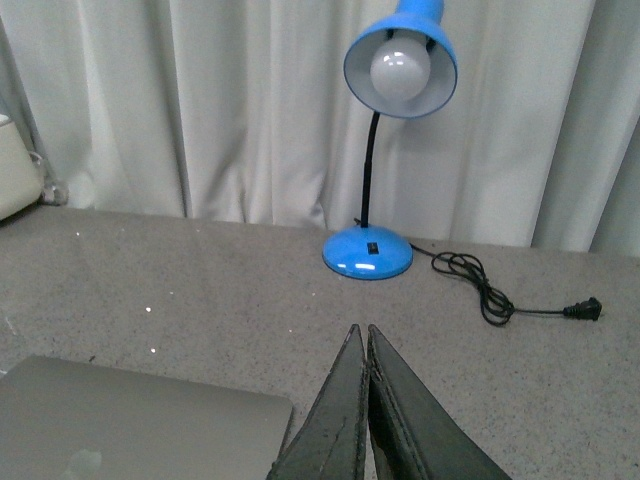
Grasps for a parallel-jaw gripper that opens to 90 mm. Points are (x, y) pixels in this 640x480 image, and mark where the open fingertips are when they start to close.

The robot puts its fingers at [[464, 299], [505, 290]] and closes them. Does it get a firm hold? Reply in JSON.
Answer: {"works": true}

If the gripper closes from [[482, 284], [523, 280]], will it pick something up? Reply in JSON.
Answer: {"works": false, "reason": "finger_hits_object"}

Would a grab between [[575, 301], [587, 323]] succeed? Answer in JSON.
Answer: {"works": true}

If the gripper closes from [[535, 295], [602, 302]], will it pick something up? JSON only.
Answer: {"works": false, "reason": "misses"}

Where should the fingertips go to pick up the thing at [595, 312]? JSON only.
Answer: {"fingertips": [[574, 301], [589, 324]]}

